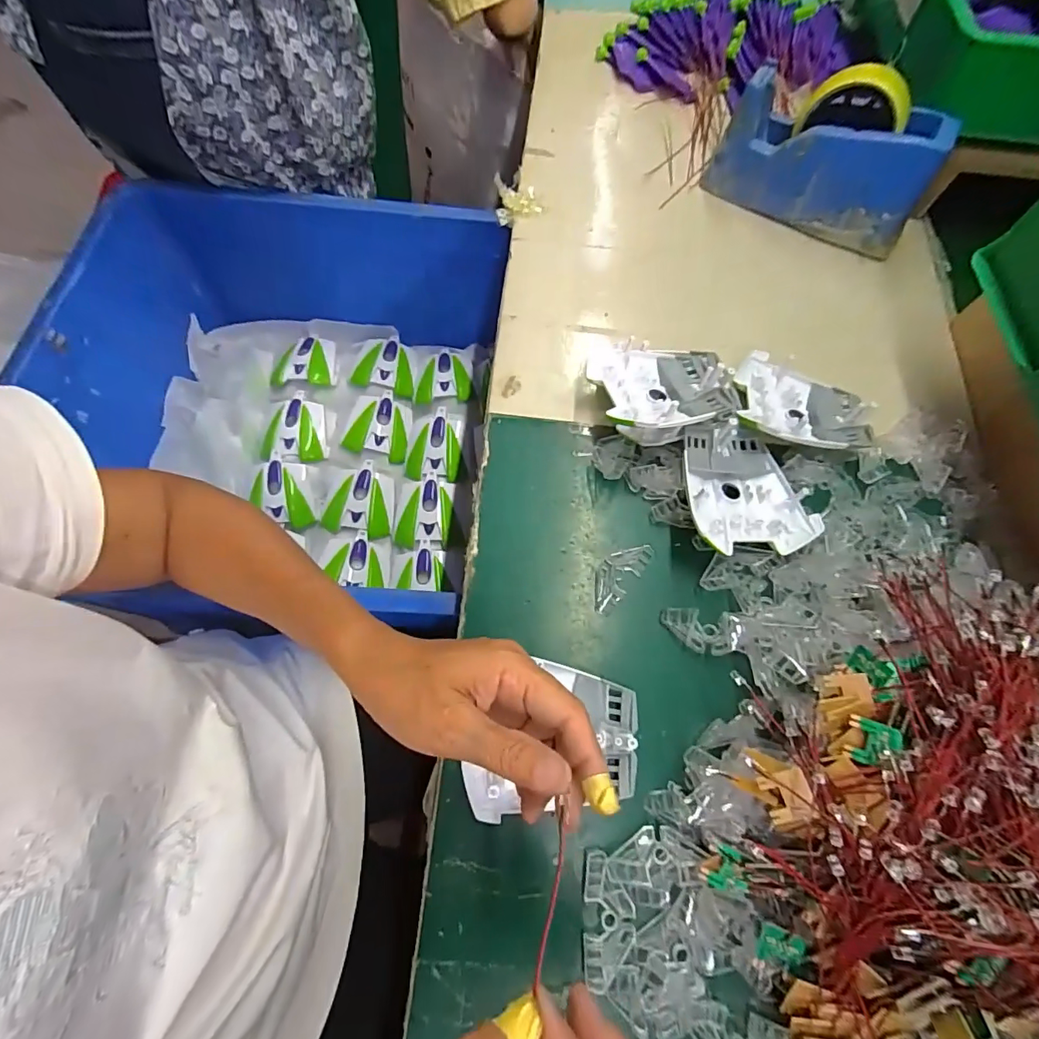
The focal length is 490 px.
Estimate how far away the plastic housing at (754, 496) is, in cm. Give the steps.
Opposite edges: (689, 428), (787, 555)
True size ≈ 12.7 cm
Size in the image = √((787 - 689)² + (555 - 428)²) = 160 px
Distance = focal length × true size / size in the image = 490 × 12.7 / 160 = 38.9 cm
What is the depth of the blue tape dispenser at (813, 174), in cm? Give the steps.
Opposite edges: (732, 116), (924, 194)
True size ≈ 20.0 cm
Size in the image = √((924 - 732)² + (194 - 116)²) = 207 px
Distance = focal length × true size / size in the image = 490 × 20.0 / 207 = 47.3 cm
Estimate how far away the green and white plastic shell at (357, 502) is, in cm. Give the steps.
Opposite edges: (323, 508), (394, 508)
True size ≈ 9.7 cm
Size in the image = 394 - 323 = 71 px
Distance = focal length × true size / size in the image = 490 × 9.7 / 71 = 66.9 cm
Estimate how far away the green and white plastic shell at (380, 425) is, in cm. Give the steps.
Opposite edges: (342, 433), (407, 450)
True size ≈ 9.8 cm
Size in the image = √((407 - 342)² + (450 - 433)²) = 67 px
Distance = focal length × true size / size in the image = 490 × 9.8 / 67 = 71.7 cm
